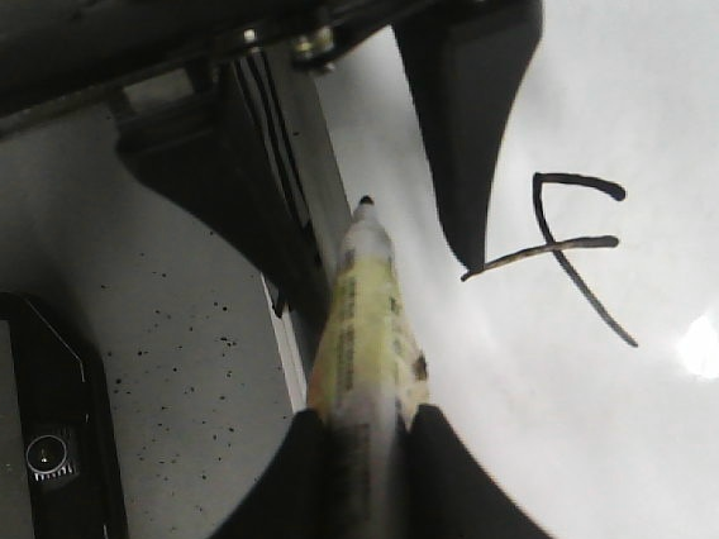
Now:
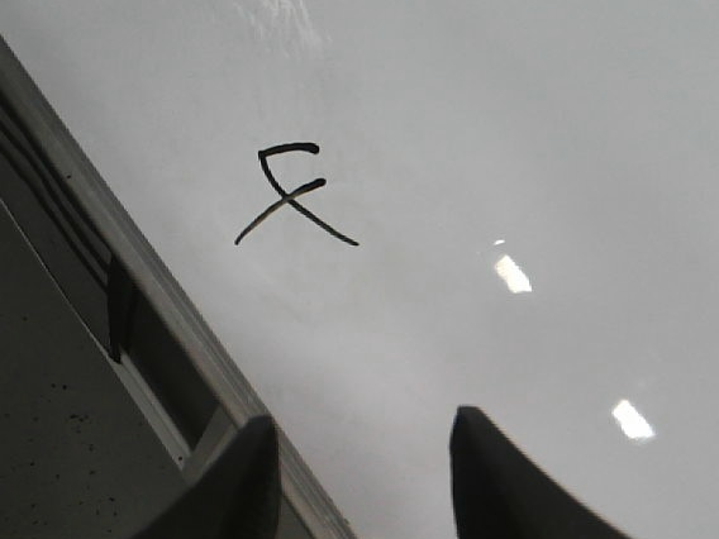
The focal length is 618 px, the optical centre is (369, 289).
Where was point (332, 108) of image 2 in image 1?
[668, 145]
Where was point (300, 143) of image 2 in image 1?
[600, 180]
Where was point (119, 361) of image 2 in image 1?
[280, 316]
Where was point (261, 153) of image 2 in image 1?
[537, 176]
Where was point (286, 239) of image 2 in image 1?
[532, 299]
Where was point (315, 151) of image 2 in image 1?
[619, 196]
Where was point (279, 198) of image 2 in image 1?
[542, 242]
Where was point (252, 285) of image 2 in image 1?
[465, 338]
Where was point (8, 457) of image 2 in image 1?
[157, 355]
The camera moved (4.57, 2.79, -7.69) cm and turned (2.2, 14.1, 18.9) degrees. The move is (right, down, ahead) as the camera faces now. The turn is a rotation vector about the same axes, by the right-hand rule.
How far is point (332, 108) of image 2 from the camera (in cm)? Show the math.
Same point in image 1: (668, 145)
Lens distortion: small
Without the rotation = (668, 145) rotated by (-2.2, -14.1, -18.9) degrees = (446, 121)
Shift in x = 446 - 332 = 114 px
Pixels from centre = 446 - 369 = 77 px
Depth = (focal length × move right - pixels from centre × move ahead) / shift = (618 × 4.57 - 77 × (-7.69)) / 114 = (2824.26 - (-592.13)) / 114 = 3416.39 / 114 = 30.0 cm
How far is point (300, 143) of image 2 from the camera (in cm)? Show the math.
Same point in image 1: (600, 180)
Lens distortion: small
Without the rotation = (600, 180) rotated by (-2.2, -14.1, -18.9) degrees = (399, 168)
Shift in x = 399 - 300 = 99 px
Pixels from centre = 399 - 369 = 30 px
Depth = (focal length × move right - pixels from centre × move ahead) / shift = (618 × 4.57 - 30 × (-7.69)) / 99 = (2824.26 - (-230.7)) / 99 = 3054.96 / 99 = 30.9 cm
